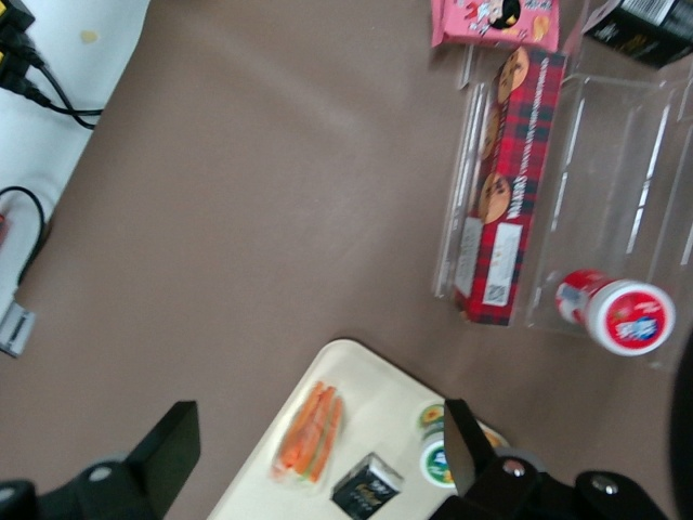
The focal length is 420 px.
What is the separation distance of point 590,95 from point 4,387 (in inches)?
31.98

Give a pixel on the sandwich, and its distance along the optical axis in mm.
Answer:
(308,433), 449 mm

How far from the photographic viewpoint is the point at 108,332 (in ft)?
1.77

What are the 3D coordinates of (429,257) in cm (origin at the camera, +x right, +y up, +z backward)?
(9.1, 0.4, -48.6)

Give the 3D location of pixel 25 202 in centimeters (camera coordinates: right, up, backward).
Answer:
(-41.2, 7.4, -52.2)

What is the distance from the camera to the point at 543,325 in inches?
18.96

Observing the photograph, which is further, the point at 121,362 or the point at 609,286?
the point at 121,362

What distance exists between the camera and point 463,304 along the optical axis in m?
0.40

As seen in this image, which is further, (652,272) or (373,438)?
(373,438)

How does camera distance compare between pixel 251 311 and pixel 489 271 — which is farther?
pixel 251 311

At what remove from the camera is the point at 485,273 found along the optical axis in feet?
1.22

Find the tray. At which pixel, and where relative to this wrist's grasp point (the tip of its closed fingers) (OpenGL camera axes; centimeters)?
(357, 374), offset (1.8, -8.6, -35.7)

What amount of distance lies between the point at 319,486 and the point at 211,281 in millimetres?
299

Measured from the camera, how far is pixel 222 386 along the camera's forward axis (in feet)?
1.75

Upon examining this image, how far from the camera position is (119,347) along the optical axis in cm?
54.0

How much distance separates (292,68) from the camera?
47.1 cm

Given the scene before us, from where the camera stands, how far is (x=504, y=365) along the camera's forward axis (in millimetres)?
495

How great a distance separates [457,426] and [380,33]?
45.0cm

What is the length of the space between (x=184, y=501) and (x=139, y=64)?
1.851 feet
